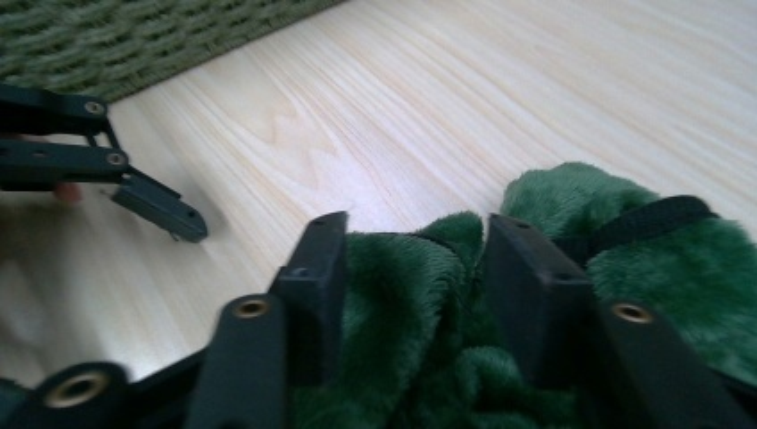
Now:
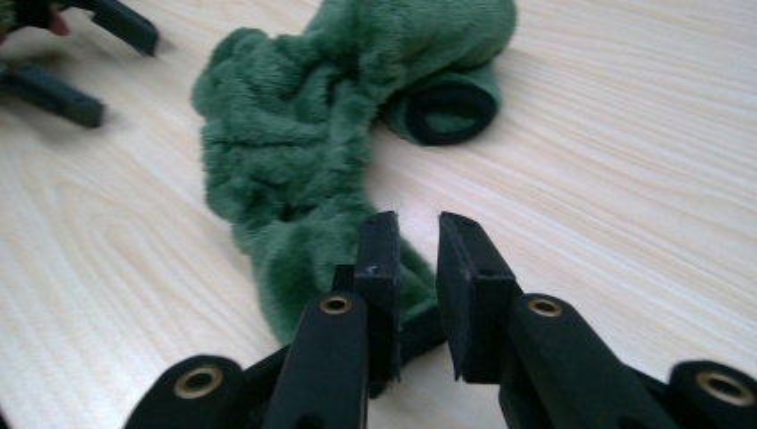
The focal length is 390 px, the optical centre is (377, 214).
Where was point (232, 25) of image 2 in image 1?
[316, 199]
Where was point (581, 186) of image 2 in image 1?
out of view
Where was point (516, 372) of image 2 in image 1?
on the gripper
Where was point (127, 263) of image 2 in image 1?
out of view
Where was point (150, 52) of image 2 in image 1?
[192, 239]
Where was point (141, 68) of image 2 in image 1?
[175, 270]
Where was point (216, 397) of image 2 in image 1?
on the gripper
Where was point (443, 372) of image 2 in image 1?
out of view
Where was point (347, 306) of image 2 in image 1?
on the gripper
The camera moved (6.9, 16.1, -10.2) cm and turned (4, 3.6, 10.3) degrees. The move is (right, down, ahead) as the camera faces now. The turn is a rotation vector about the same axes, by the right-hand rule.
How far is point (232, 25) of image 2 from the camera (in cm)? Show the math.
Match in image 1: (316, 199)
Lens distortion: small
Without the rotation = (316, 199) rotated by (-4, -3.6, -10.3) degrees = (291, 240)
Disparity in y = 240 - 25 = 215 px
Pixels from centre = 240 - 214 = 26 px
Depth = (focal length · move down - pixels from centre · move ahead) / disparity = (390 · 16.1 - 26 · (-10.2)) / 215 = (6279 - (-265.2)) / 215 = 6544.2 / 215 = 30.4 cm
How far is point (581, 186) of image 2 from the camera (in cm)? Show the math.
Match in image 1: out of view, so can't triangulate
Depth ≈ 19.8 cm
